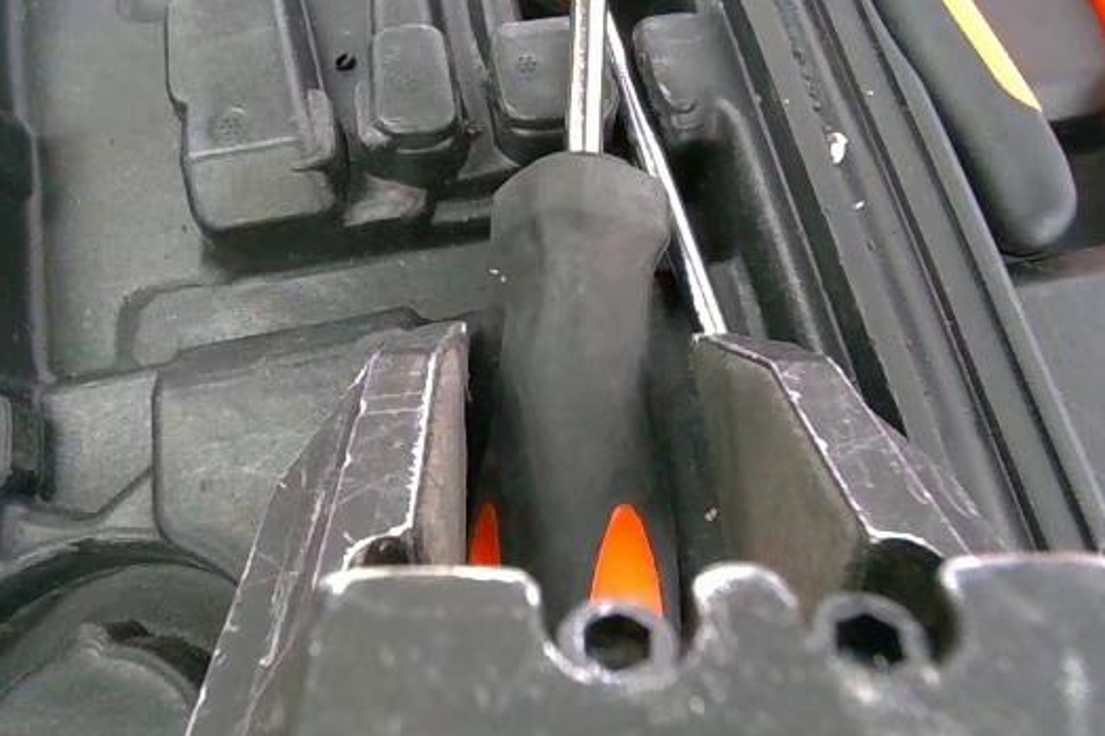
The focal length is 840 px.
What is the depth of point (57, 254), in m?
0.13
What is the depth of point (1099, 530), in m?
0.10
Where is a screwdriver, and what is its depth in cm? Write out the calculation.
Location: (574, 304)
Endpoints: (493, 229), (668, 225)
Size in the image = sqrt((668 - 493)**2 + (229 - 225)**2) = 175 px
Real size ~ 2.0 cm
Depth = focal length * real size / size in the image = 840 * 2.0 / 175 = 9.6 cm
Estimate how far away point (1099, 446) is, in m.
0.10
